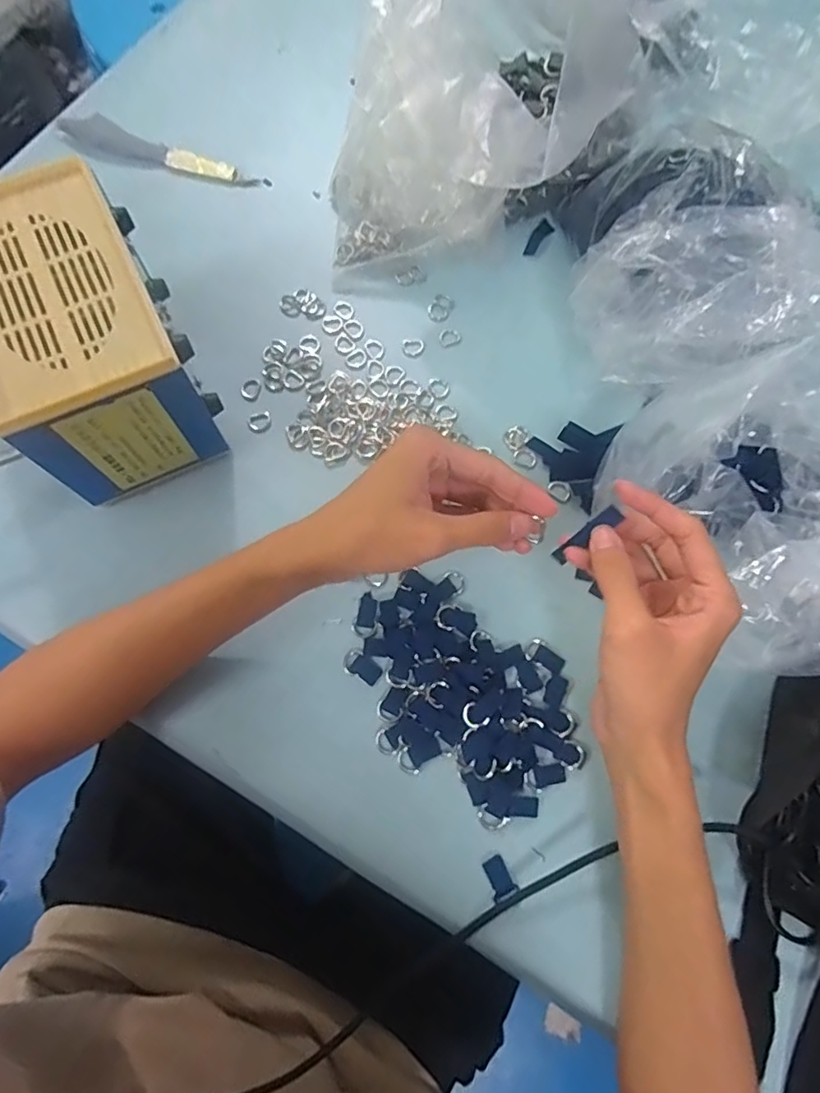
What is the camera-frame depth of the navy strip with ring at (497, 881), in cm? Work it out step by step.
Opposite edges: (486, 859), (508, 897)
Actual size across the view ≈ 2.9 cm
Size in pixels = sqrt((508 - 486)^2 + (897 - 859)^2) = 44 px
Focal length ≈ 570 px
Distance from the camera = focal length * actual size / size in pixels = 570 * 2.9 / 44 = 37.6 cm
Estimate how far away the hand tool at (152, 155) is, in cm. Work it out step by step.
Opposite edges: (62, 118), (244, 187)
Actual size across the view ≈ 18.2 cm
Size in pixels = sqrt((244 - 62)^2 + (187 - 118)^2) = 195 px
Distance from the camera = focal length * actual size / size in pixels = 570 * 18.2 / 195 = 53.2 cm
